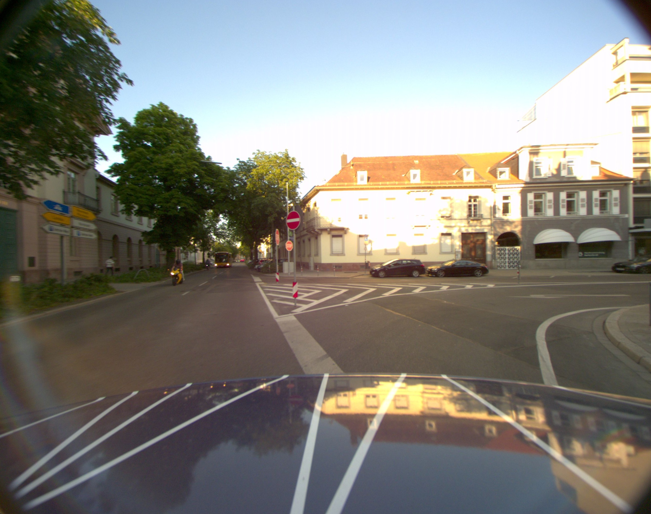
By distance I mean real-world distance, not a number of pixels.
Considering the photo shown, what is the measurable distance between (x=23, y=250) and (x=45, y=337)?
15.0m

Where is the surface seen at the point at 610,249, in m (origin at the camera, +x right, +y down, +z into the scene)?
(27.17, -0.98, 21.86)

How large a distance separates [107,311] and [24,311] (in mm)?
1935

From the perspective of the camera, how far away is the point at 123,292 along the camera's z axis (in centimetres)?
1264

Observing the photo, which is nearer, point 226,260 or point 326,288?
point 326,288

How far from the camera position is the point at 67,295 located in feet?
31.1

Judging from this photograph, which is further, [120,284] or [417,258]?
[417,258]

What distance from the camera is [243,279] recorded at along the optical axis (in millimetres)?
18402

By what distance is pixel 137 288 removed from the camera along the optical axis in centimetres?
1424

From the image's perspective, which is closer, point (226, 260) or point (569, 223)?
point (569, 223)

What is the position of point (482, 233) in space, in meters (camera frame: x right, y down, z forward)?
(15.37, -2.58, 22.60)

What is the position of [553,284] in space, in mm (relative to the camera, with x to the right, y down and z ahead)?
(13186, 1428, 13297)

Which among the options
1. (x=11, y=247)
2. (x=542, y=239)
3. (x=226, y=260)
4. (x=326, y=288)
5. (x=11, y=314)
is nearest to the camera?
(x=11, y=314)

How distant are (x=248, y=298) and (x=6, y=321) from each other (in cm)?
659

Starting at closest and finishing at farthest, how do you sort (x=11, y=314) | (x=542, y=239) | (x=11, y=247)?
(x=11, y=314) < (x=11, y=247) < (x=542, y=239)

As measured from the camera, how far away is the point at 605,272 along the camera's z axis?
19.2 metres

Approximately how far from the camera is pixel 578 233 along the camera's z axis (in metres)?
21.9

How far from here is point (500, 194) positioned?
72.9ft

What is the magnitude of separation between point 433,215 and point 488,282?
9843 millimetres

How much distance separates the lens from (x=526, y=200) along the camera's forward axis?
2209cm

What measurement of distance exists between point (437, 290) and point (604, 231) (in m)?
22.3

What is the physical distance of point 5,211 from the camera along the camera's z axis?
518 inches

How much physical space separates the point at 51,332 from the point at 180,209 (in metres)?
18.6
